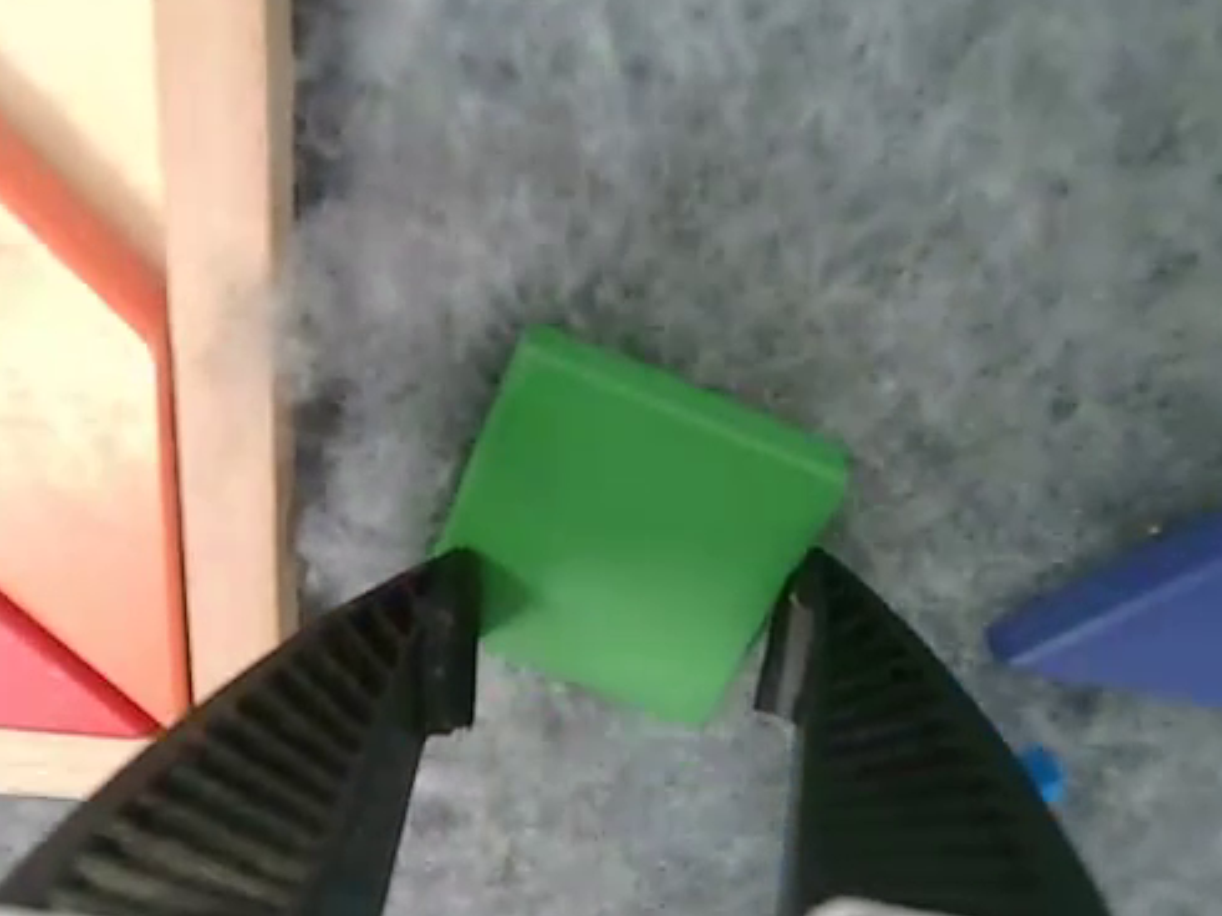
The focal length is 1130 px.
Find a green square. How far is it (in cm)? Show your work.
Location: (635, 514)
Opposite edges: (466, 467), (780, 596)
Size in pixels = √((780 - 466)² + (596 - 467)²) = 339 px
True size ≈ 3.6 cm
Depth = focal length × true size / size in pixels = 1130 × 3.6 / 339 = 12.0 cm
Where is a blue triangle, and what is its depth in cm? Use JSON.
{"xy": [1185, 603], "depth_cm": 11.6}
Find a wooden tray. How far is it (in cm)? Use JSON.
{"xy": [215, 182], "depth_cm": 10.2}
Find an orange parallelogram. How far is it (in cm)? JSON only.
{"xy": [16, 382], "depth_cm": 11.1}
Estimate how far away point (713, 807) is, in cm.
14.2
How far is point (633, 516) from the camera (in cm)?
11.7
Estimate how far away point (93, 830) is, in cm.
8.4
